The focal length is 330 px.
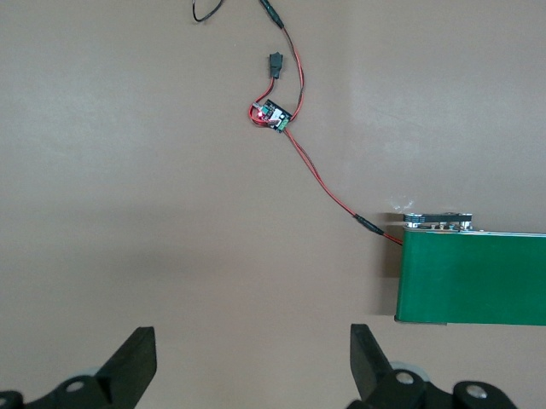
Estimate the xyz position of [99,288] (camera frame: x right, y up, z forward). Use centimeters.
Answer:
(-31.7, -14.4, 58.9)

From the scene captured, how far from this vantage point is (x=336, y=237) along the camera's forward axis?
58.1 cm

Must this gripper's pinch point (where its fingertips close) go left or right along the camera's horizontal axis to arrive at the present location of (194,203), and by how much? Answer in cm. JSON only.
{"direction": "left", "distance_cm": 13.1}

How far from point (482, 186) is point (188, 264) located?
534 millimetres

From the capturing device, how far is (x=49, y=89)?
54.3cm

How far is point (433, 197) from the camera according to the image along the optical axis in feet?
1.880

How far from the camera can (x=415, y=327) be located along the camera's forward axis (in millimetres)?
603

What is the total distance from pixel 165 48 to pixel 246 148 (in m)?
0.208

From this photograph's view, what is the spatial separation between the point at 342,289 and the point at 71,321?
496mm

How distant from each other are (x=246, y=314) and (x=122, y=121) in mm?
399

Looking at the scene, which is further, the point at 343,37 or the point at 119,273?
the point at 119,273

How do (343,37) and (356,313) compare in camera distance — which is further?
(356,313)

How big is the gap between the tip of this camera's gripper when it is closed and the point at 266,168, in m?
0.420

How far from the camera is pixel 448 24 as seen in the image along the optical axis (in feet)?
1.752

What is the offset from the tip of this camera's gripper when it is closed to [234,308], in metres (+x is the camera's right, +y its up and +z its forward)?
(-0.065, -0.118, 0.433)

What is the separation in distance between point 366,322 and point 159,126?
1.650ft

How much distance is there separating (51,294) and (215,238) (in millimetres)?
315

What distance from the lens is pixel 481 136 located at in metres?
0.560

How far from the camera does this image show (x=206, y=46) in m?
0.536

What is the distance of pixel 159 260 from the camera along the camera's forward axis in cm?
58.4

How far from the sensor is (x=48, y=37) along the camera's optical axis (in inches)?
20.93

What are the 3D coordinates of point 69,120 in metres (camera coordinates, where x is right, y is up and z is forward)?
(-0.346, 0.147, 0.550)

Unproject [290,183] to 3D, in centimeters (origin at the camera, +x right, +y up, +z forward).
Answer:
(2.5, 4.2, 56.8)

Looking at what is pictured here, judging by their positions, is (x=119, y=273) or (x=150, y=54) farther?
(x=119, y=273)

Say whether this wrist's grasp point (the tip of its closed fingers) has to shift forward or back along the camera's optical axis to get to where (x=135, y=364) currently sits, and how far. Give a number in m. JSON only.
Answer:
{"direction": "back", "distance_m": 0.036}
